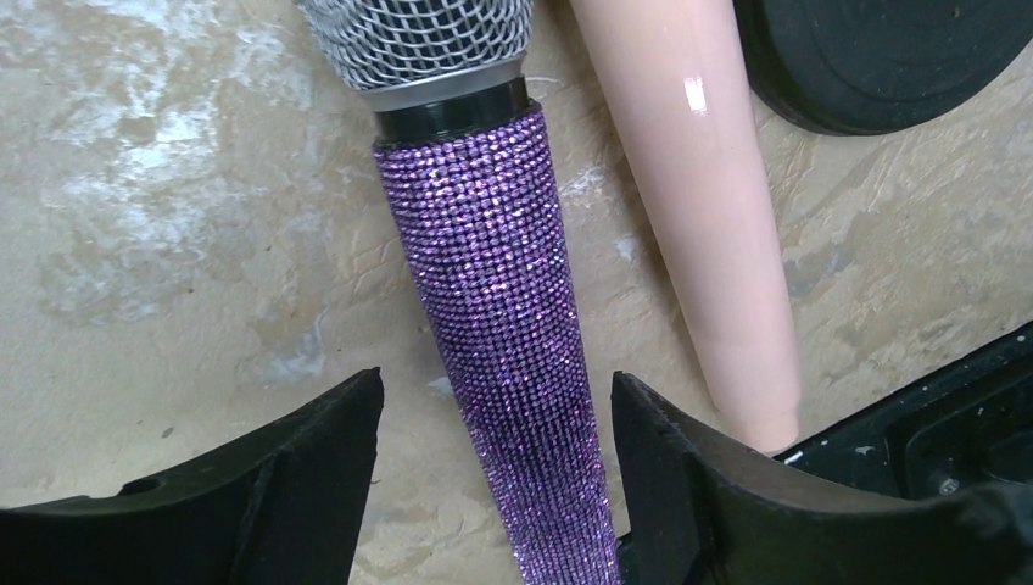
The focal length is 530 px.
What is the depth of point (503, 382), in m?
0.133
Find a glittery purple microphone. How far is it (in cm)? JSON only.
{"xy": [424, 54], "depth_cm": 9.7}
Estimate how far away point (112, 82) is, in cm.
12.4
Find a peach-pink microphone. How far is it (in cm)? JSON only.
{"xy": [665, 51], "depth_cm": 12.2}
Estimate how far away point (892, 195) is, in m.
0.187
